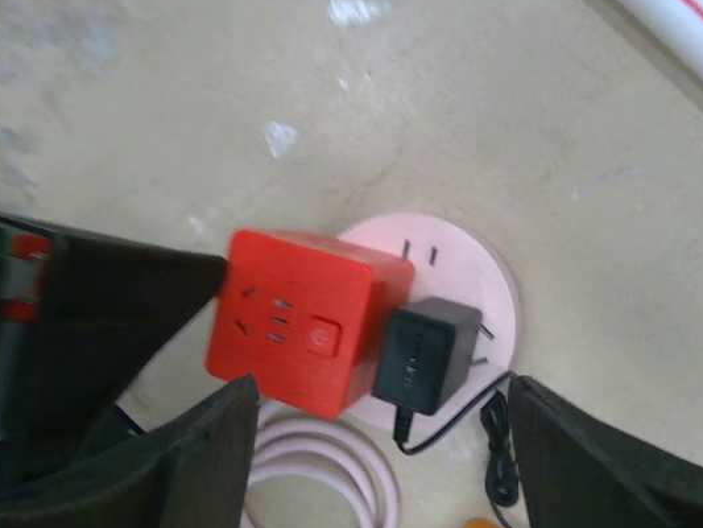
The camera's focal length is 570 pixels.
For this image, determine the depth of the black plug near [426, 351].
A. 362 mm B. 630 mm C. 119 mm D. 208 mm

D

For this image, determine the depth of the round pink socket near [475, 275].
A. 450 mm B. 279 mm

B

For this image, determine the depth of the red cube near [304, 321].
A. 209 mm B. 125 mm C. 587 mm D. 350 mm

A

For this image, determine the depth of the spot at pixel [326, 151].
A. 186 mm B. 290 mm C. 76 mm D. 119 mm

B

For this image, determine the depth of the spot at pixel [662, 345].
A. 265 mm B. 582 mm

A

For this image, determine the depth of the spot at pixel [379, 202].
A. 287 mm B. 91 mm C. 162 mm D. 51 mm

A

